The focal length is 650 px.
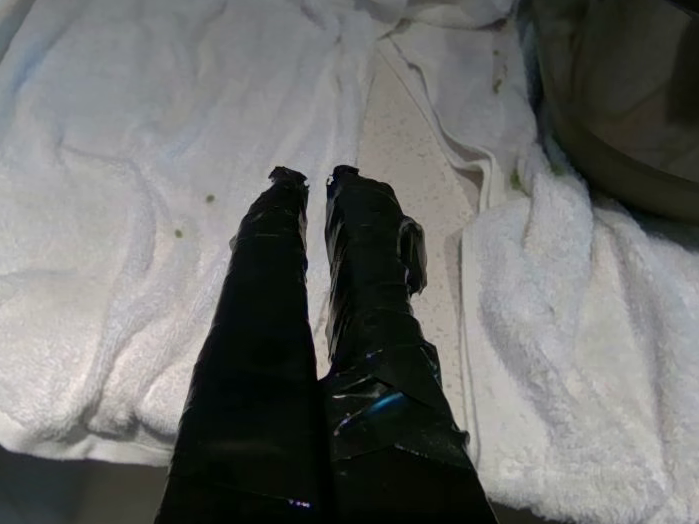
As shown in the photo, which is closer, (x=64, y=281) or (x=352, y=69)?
(x=64, y=281)

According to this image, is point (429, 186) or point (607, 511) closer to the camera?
point (607, 511)

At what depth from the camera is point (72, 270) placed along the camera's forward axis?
1.183ft

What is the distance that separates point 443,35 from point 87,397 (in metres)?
0.43

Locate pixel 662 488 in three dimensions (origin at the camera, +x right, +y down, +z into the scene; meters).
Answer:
(0.147, 0.109, 0.343)

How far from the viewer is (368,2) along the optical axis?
1.877 ft

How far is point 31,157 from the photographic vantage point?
0.41 m

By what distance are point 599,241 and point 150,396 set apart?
288mm

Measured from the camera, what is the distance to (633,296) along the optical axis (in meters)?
0.41

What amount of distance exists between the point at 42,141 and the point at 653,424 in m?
0.40

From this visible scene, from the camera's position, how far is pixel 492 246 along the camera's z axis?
1.330 feet

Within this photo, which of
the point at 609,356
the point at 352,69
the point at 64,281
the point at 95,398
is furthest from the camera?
the point at 352,69

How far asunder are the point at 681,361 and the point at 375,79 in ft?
0.98

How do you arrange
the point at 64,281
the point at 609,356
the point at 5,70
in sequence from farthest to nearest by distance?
the point at 5,70 > the point at 609,356 > the point at 64,281

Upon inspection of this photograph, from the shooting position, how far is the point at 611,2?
38.0 cm

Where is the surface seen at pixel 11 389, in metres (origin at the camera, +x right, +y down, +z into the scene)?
(-0.175, 0.067, 0.314)

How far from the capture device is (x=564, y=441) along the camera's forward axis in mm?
343

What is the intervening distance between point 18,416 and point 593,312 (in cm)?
32.4

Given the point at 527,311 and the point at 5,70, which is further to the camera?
the point at 5,70

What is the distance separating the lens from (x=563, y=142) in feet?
1.47

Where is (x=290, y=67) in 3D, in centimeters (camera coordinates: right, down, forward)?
(-4.9, -15.7, 52.8)

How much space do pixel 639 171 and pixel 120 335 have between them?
1.014 feet

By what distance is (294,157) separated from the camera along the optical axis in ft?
1.49
